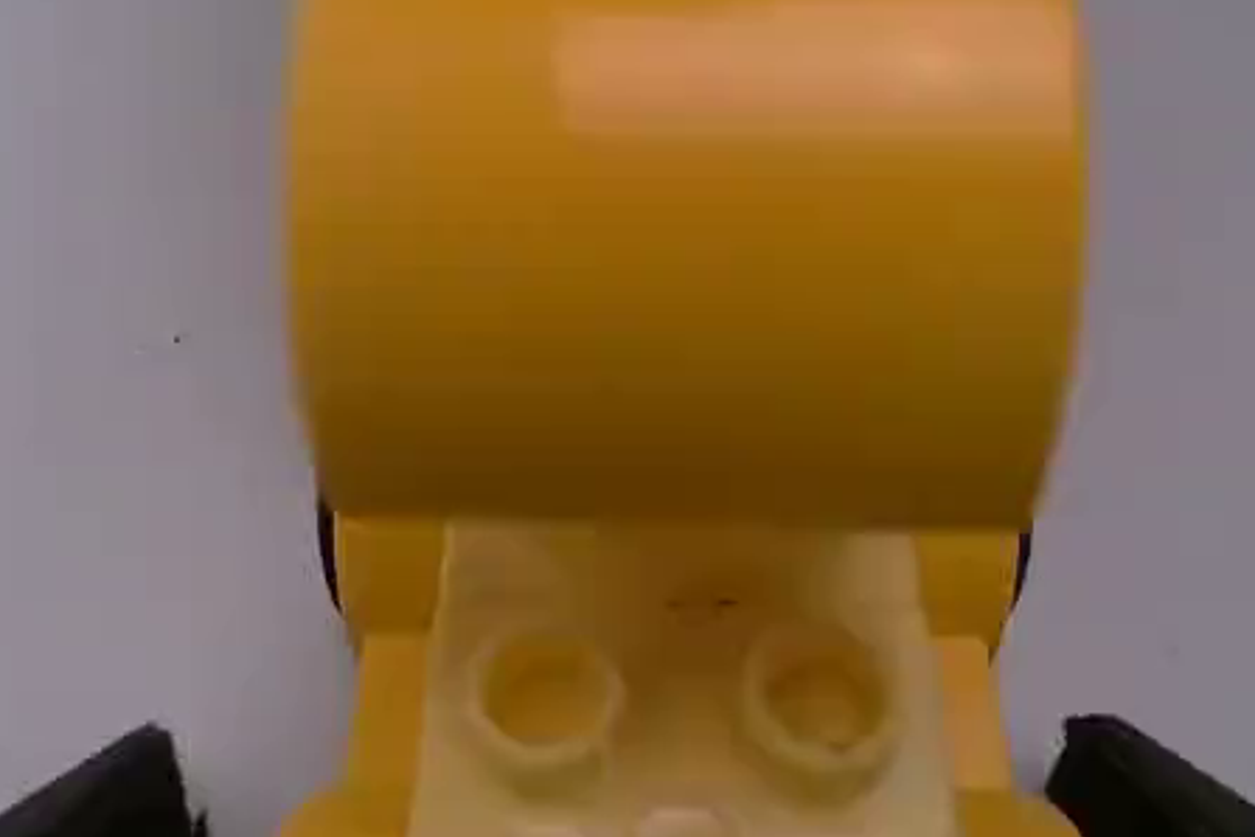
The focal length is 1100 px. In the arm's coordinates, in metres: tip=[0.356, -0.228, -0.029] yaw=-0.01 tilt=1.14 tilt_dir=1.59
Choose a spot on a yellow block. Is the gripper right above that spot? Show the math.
Yellow block: at (683, 290)
Going straight down, the gripper lands at: (624, 785)
Error right in the image ≈ 0.008 m
Error up in the image ≈ 0.000 m
Image right, in the arm's axes = (cos(yaw), sin(yaw)) = (cos(-0.01), sin(-0.01)) = (1.000, -0.010)
Image up, in the arm's axes = (-sin(yaw), cos(yaw)) = (0.010, 1.000)
Move = error right × image right + error up × image up = 0.008 × (1.000, -0.010) + 0.000 × (0.010, 1.000) = (0.008, 0.000) m
Target = tip + move = (0.356, -0.228) + (0.008, 0.000) = (0.364, -0.228) m
Distance to move = √(0.008² + 0.000²) = 0.008 m
Lined up (within 0.02 m)? 0.008 < 0.02, so yes
